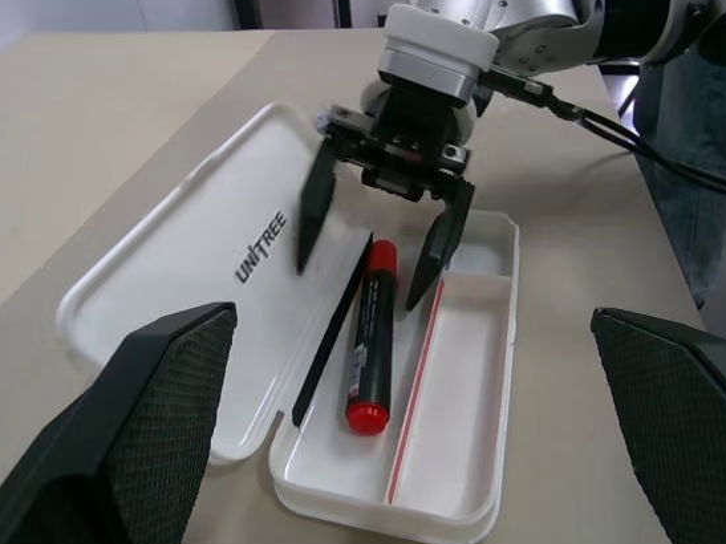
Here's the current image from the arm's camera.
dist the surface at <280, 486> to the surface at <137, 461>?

0.148 meters

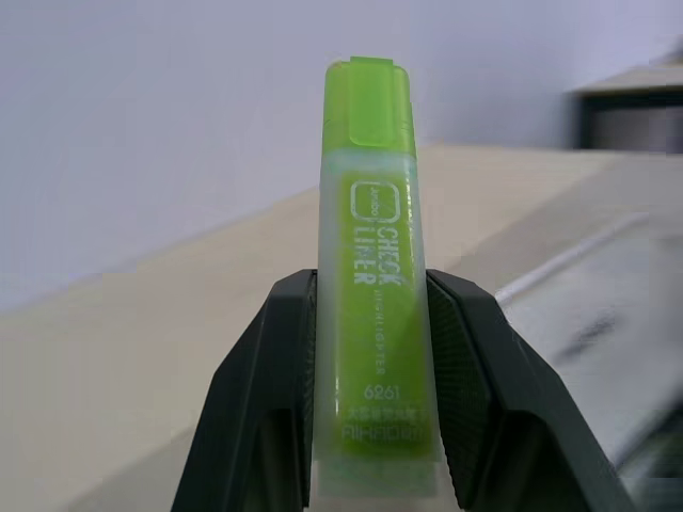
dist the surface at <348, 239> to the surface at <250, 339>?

0.031 meters

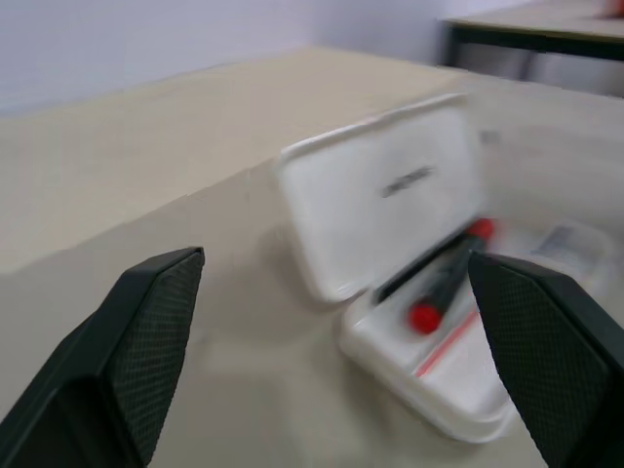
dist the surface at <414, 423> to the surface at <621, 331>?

0.118 meters

